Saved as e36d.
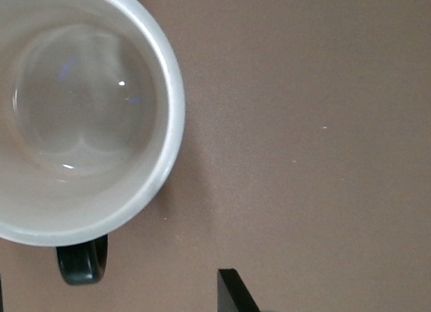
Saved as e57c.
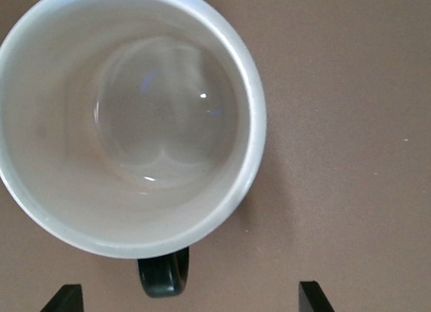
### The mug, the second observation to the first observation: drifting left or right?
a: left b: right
a

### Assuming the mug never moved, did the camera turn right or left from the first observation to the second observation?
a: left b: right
a

